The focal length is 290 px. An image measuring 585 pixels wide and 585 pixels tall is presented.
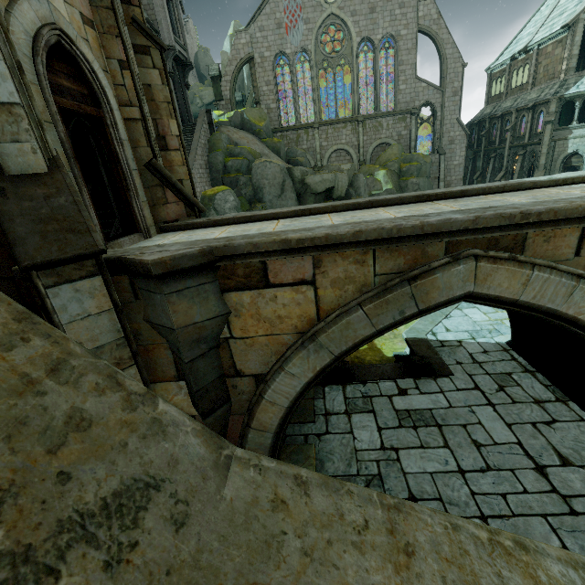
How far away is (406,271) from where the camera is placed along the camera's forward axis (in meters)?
4.63

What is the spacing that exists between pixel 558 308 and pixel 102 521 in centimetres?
607

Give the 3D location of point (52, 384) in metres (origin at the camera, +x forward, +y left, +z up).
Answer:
(0.82, 0.68, -0.26)

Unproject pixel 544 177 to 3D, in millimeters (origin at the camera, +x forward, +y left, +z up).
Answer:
(7297, -6282, 2862)

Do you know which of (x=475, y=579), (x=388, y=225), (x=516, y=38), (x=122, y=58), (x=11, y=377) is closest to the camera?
(x=11, y=377)

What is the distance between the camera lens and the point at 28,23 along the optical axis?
15.2 ft

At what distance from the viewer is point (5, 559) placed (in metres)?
0.56

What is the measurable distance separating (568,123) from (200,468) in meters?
43.9

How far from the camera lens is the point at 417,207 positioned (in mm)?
6953

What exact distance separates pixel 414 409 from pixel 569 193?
5908 mm

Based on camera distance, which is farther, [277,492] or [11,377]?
[277,492]

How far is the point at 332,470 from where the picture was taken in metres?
6.21

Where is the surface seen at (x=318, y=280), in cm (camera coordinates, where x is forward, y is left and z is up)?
(475, -42, 20)

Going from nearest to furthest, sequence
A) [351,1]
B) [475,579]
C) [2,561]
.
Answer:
[2,561], [475,579], [351,1]

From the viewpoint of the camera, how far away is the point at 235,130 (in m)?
28.3

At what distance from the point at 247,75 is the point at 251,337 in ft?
183

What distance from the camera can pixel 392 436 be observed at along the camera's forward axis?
6793 mm

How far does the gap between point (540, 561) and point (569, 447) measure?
7.12 m

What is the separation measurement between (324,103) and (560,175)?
67305 millimetres

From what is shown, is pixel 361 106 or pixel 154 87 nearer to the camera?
pixel 154 87

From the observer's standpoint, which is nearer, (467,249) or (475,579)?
(475,579)

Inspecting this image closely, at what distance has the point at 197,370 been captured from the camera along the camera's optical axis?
5.10m

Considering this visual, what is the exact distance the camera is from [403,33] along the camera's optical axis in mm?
29609
